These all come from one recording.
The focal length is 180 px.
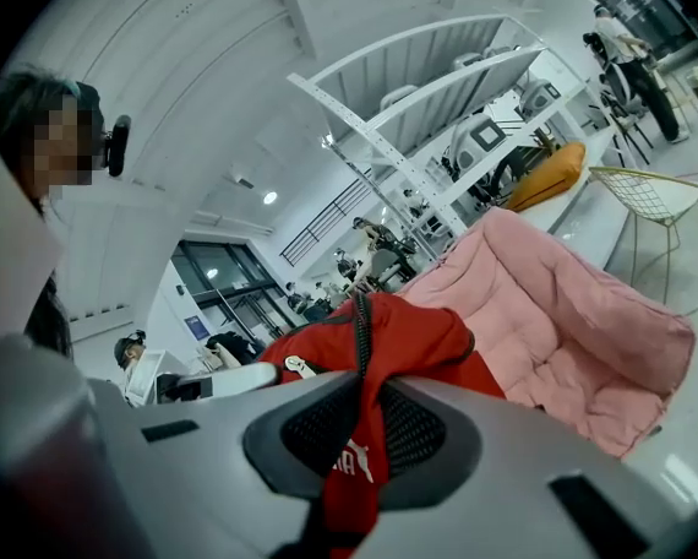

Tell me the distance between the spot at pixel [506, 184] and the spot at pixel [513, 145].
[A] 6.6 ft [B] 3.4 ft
B
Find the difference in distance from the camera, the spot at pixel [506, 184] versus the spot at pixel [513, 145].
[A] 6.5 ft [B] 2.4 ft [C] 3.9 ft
B
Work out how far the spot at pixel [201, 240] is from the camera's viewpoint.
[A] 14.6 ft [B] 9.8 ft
A
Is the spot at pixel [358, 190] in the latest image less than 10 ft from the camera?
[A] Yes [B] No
B
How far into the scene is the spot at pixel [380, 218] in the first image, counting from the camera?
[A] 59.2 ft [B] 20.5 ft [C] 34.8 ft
B
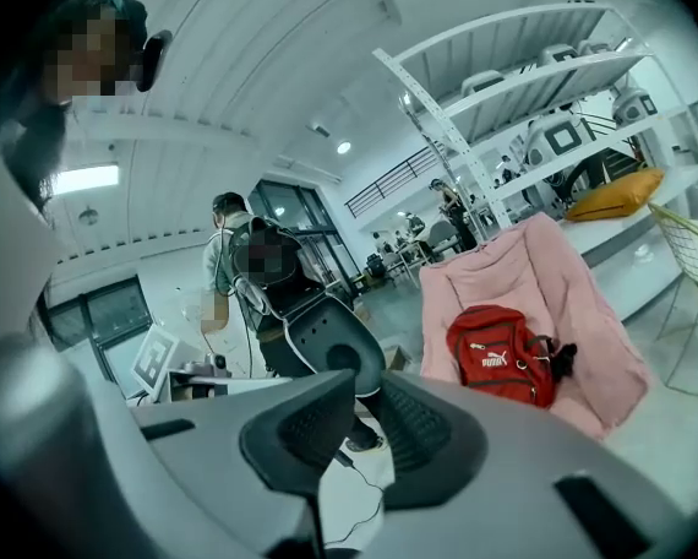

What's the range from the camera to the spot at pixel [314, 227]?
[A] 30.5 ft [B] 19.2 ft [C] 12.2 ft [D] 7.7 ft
B
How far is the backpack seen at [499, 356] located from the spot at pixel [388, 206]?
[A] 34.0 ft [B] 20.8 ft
B
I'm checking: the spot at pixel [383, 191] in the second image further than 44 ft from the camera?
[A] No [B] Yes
A
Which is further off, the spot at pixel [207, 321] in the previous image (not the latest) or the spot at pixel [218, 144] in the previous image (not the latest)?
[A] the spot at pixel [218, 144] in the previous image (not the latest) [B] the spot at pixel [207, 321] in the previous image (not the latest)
B
